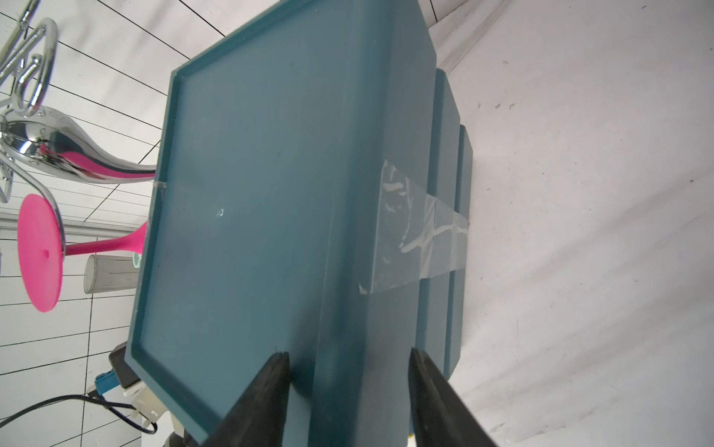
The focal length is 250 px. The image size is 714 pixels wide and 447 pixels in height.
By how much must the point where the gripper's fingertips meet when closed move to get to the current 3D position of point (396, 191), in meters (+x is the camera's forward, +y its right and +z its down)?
(0.006, 0.019, -0.063)

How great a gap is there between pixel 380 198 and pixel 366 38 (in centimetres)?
5.5

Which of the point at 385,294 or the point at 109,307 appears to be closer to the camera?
the point at 385,294

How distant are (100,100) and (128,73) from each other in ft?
0.24

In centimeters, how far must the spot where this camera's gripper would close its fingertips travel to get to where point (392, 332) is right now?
2.0

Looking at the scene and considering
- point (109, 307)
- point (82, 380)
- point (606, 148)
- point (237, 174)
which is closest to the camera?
point (237, 174)

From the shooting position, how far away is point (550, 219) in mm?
236

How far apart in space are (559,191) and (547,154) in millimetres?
37

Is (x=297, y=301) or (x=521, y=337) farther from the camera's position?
(x=521, y=337)

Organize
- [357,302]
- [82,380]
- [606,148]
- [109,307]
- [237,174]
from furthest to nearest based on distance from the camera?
[109,307], [82,380], [606,148], [237,174], [357,302]

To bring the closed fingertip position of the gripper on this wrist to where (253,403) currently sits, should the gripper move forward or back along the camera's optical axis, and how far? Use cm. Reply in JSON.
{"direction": "back", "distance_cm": 2.6}

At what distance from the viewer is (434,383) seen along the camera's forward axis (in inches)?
2.95

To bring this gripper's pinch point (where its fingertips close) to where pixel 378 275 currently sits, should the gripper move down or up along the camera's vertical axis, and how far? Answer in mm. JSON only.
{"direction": "up", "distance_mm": 33}

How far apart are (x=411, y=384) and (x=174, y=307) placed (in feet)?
0.48

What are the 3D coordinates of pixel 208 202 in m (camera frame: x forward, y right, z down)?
(0.149, -0.083, -0.012)

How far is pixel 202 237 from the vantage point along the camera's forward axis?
14.8 cm

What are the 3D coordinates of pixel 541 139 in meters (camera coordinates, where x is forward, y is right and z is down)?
(0.248, 0.192, -0.078)

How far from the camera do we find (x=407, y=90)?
0.11 m

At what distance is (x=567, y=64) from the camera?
244 mm

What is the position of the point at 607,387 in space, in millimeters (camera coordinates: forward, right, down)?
(202, 209, 124)

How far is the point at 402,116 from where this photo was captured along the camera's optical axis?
10.4cm

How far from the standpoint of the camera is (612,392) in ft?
0.65

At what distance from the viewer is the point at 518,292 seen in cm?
24.2

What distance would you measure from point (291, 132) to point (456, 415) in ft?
0.37

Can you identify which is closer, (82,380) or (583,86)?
(583,86)

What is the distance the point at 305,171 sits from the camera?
0.11 m

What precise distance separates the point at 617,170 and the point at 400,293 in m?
0.25
